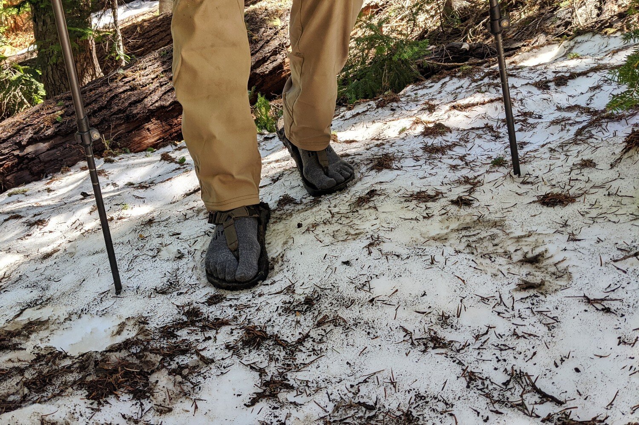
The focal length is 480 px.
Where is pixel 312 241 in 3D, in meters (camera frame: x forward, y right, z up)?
(2.53, -0.03, -0.15)

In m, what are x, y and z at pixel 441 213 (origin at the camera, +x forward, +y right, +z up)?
(2.50, 0.64, -0.01)

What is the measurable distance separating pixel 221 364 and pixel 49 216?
252 cm

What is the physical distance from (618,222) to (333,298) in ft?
4.23

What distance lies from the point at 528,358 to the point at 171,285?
170cm

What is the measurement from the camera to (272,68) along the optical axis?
5586 millimetres

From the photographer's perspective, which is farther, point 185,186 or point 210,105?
point 185,186

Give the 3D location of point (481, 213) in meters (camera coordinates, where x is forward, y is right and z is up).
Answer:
(2.43, 0.82, 0.00)

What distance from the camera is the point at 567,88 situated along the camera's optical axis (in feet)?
11.8

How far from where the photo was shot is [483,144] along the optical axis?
10.5 ft

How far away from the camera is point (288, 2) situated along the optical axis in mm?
6000

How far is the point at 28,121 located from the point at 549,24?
5.37 metres

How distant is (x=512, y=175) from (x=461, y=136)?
78 cm

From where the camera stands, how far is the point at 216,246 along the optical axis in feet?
8.28

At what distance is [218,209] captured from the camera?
251 centimetres

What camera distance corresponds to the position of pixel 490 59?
4.68 metres

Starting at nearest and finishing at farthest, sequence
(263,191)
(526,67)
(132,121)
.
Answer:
(263,191) → (526,67) → (132,121)

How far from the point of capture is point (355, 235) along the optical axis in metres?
2.47

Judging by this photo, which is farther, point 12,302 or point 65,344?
point 12,302

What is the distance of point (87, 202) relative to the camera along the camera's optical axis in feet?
12.5

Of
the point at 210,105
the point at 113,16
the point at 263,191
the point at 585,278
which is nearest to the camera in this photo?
the point at 585,278

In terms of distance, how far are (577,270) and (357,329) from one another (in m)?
0.91

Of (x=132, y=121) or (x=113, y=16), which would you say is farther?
(x=113, y=16)
